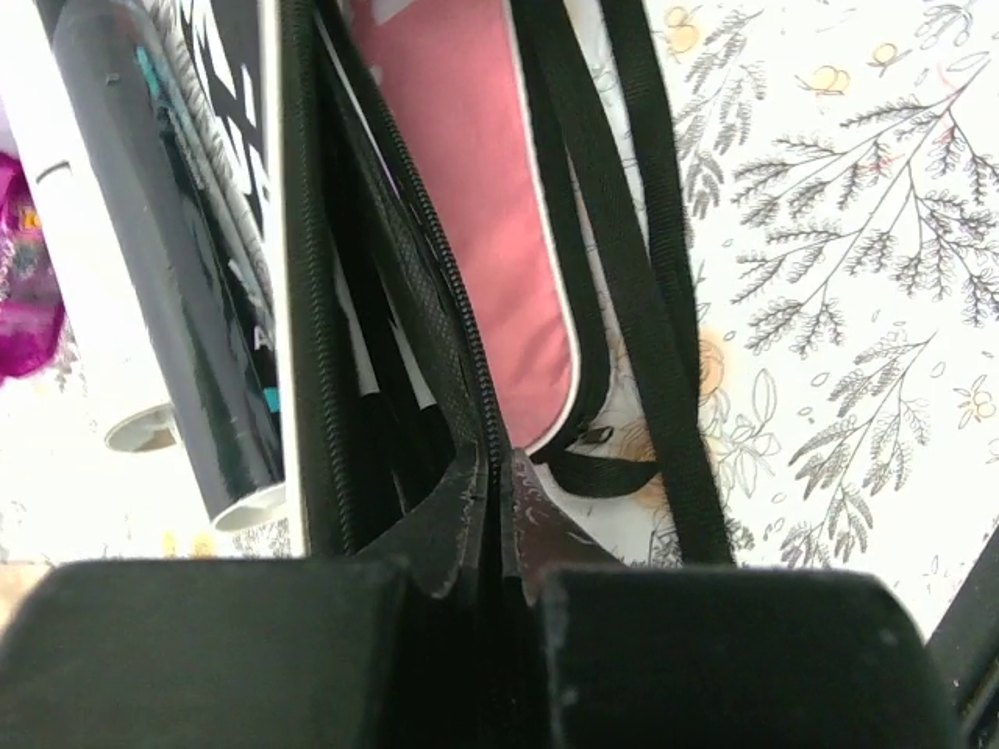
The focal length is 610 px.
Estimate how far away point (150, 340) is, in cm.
33.9
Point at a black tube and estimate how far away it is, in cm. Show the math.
Location: (105, 42)
Endpoints: (129, 272), (230, 239)
Size in the image = sqrt((230 - 129)**2 + (272 - 239)**2) = 106 px
True size ~ 6.1 cm
Distance = focal length * true size / size in the image = 610 * 6.1 / 106 = 35.1 cm
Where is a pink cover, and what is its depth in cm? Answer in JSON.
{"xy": [442, 53], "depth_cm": 28.1}
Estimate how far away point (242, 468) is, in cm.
29.6
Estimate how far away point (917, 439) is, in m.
0.212
